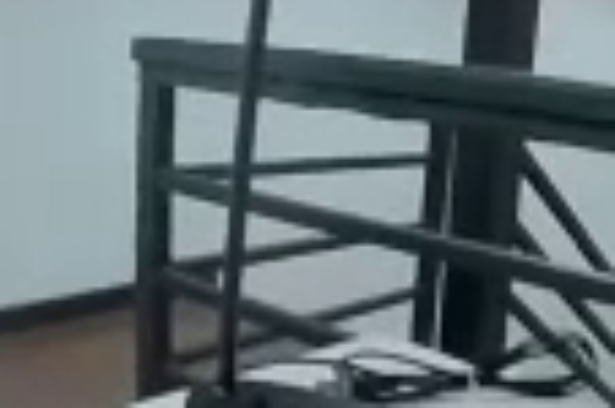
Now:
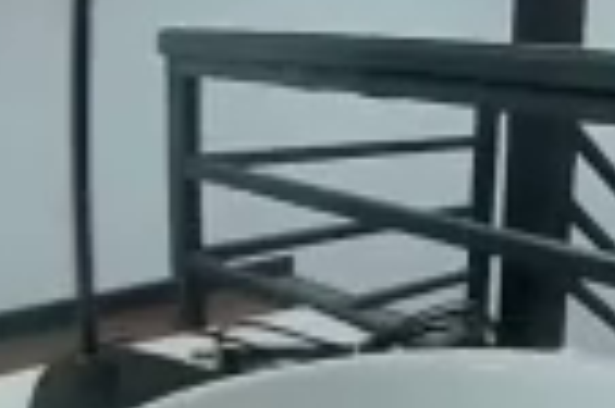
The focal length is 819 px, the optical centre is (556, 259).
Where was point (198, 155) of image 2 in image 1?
[170, 166]
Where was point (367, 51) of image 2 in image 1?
[381, 71]
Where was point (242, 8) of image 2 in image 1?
[180, 12]
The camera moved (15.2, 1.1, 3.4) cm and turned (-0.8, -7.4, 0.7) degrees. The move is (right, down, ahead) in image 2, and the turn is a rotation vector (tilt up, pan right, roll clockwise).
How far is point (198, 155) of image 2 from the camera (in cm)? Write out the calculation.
Same point in image 1: (170, 166)
Lens distortion: too large to triangulate
Depth ≈ 139.2 cm
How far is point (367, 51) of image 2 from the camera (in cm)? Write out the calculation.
Same point in image 1: (381, 71)
Lens distortion: too large to triangulate
Depth ≈ 104.8 cm
